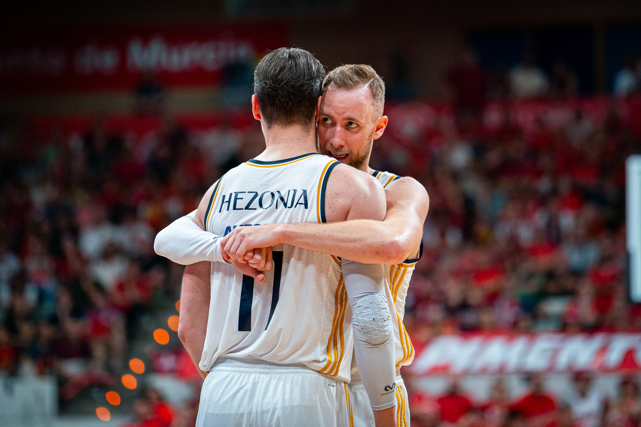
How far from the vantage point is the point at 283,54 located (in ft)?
9.62

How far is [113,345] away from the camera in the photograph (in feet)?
40.5

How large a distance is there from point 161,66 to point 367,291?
56.3 ft

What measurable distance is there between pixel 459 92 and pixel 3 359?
10812mm

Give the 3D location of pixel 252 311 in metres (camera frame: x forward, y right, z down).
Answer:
(2.90, -0.29, 0.41)

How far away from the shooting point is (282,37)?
18.4 m

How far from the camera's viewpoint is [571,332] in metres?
10.4

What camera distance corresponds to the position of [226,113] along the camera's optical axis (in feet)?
54.7

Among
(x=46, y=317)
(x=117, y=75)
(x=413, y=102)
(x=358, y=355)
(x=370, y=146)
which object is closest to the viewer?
(x=358, y=355)

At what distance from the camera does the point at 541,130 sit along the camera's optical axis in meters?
15.1

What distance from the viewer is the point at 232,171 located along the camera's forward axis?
3.04m

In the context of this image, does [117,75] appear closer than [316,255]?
No

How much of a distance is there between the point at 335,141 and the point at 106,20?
57.8 feet

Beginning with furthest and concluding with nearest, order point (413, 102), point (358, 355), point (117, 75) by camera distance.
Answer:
point (117, 75)
point (413, 102)
point (358, 355)

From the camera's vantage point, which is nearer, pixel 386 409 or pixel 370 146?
pixel 386 409

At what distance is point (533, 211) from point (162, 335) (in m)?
7.36

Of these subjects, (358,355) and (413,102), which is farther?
(413,102)

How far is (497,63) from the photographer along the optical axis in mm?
18547

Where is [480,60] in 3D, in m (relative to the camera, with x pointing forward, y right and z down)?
(18.48, 4.27, -4.08)

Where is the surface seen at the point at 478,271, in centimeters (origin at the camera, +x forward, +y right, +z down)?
(1213, 276, 102)

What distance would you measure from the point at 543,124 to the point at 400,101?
340 cm

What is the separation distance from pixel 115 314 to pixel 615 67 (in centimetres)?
1369

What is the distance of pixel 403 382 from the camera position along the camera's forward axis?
3.22 meters
